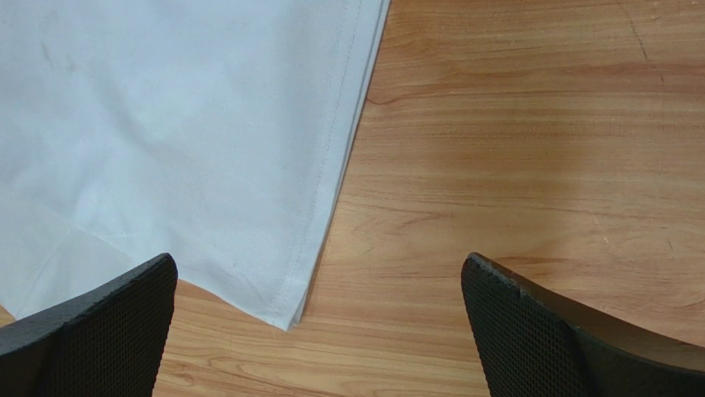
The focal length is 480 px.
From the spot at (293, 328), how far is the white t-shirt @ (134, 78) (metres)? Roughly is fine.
Measured point to point, the spot at (293, 328) and the white t-shirt @ (134, 78) are 0.20 meters apart.
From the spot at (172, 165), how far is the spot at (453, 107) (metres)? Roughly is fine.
Measured point to point, the spot at (172, 165) and the spot at (453, 107) are 0.19 meters apart.
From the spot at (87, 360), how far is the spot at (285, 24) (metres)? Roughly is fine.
Measured point to point, the spot at (87, 360) and the spot at (285, 24) are 0.22 meters apart.
